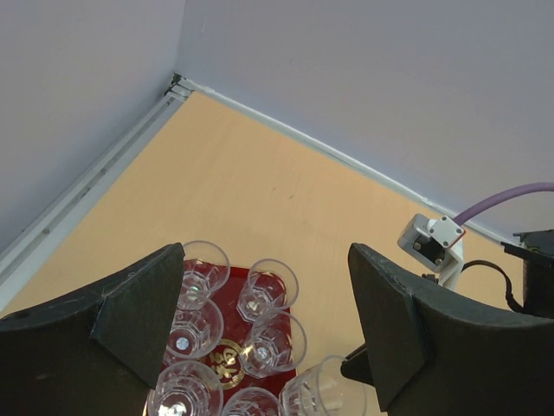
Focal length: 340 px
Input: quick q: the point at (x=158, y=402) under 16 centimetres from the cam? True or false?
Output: false
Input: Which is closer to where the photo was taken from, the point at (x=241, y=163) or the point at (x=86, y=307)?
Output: point at (x=86, y=307)
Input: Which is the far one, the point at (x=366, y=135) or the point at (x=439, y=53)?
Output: point at (x=366, y=135)
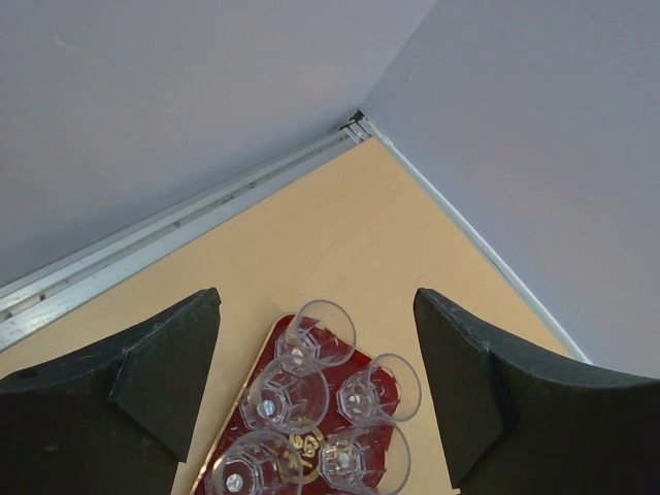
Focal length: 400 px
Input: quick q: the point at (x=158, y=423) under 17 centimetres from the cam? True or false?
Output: true
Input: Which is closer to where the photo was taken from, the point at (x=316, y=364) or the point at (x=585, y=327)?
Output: point at (x=316, y=364)
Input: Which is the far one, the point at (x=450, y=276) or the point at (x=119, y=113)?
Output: point at (x=450, y=276)
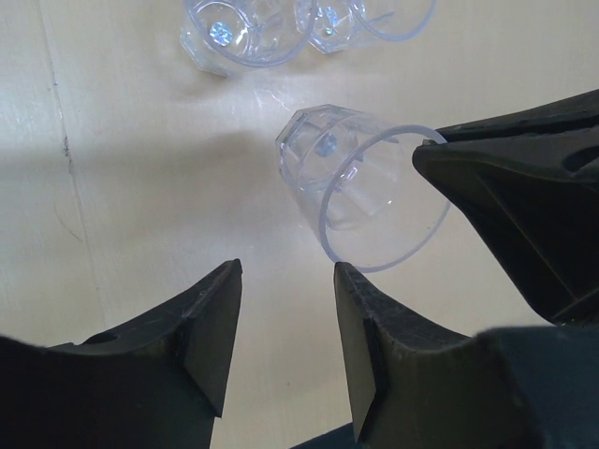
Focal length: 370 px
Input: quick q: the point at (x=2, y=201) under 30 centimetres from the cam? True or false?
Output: true
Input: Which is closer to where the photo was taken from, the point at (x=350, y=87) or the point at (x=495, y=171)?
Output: point at (x=495, y=171)
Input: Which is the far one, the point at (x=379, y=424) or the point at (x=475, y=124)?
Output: point at (x=475, y=124)
